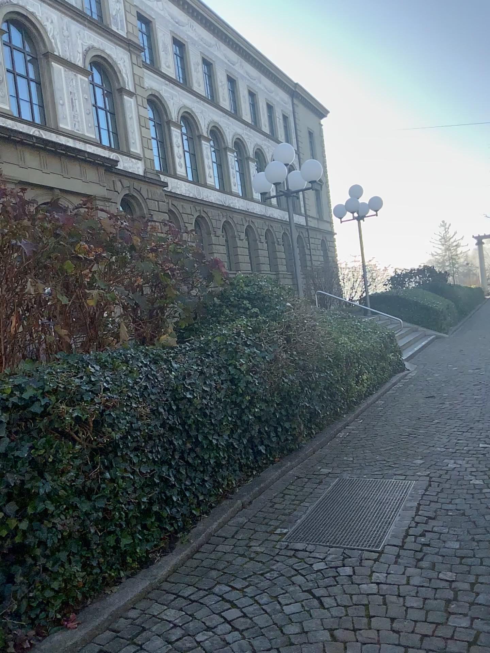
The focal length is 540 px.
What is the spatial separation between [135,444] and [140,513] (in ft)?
1.41

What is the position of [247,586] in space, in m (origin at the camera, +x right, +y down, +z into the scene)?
(0.02, 1.49, 3.02)

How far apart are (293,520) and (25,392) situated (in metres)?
2.07

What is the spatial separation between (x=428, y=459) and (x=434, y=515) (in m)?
1.24

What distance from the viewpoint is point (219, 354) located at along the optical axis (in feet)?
16.1

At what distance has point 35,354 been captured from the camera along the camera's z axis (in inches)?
165

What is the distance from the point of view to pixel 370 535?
3510 mm

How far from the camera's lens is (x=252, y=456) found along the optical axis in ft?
16.4

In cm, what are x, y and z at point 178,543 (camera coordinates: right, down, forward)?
(-44, 151, 365)

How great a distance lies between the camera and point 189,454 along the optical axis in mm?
4098

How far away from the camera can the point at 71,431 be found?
3.11 m

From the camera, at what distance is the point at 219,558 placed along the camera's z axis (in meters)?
3.39

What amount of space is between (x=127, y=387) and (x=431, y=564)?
214 centimetres

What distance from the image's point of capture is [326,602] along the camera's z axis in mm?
2791

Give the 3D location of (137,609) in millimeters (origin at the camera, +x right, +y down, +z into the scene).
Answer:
(-563, 1541, 2873)

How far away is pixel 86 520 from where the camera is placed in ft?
9.74
